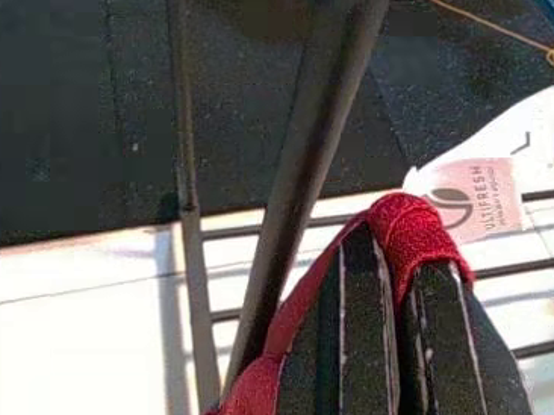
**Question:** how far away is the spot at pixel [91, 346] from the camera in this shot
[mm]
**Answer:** about 809mm

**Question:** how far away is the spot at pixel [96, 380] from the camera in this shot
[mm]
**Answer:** about 787mm

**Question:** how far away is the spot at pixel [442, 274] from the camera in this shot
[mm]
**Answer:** about 85mm

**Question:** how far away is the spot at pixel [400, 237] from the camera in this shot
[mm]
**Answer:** about 92mm

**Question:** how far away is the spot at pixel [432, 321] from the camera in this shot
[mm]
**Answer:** about 79mm

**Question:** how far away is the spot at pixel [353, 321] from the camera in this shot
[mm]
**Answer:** about 80mm

